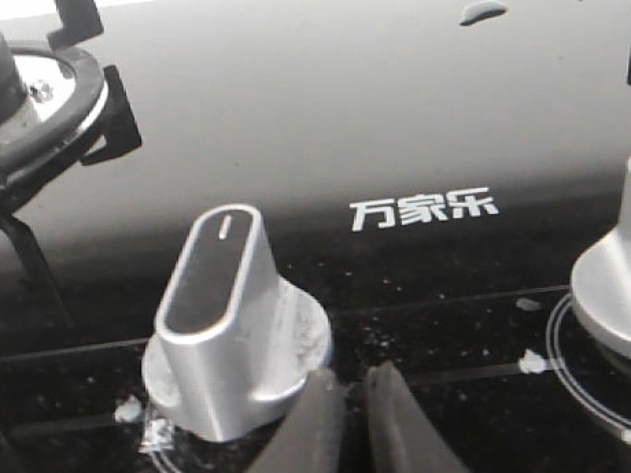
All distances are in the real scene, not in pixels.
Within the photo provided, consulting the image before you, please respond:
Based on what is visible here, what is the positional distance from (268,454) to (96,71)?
0.296 meters

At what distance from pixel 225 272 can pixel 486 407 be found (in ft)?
0.217

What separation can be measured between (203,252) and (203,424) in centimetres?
3.7

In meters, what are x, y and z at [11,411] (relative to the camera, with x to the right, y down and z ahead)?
(-0.076, 0.044, 0.177)

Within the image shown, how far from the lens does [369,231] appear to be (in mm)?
214

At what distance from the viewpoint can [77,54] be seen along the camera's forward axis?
35.7 centimetres

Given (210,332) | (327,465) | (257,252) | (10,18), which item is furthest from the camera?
(10,18)

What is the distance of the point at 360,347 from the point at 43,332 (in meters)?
0.093

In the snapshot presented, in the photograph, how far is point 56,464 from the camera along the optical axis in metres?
0.161

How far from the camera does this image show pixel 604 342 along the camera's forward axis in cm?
15.2

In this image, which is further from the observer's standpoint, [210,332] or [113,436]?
[113,436]

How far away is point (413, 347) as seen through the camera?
0.560 feet

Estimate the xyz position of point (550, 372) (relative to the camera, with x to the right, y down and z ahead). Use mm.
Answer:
(55, 32, 158)

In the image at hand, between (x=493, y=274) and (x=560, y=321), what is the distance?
0.025m

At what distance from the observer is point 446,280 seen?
190 mm

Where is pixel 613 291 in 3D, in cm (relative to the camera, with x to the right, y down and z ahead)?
(6.8, 1.2, 15.1)

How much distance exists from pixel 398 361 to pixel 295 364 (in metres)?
0.030

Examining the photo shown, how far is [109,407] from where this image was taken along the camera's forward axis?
0.565ft

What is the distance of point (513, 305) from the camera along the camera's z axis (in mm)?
177

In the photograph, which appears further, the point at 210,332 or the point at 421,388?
the point at 421,388

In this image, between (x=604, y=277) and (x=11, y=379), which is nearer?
(x=604, y=277)

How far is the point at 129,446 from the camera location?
162mm

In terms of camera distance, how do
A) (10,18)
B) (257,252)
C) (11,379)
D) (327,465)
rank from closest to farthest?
(327,465) → (257,252) → (11,379) → (10,18)
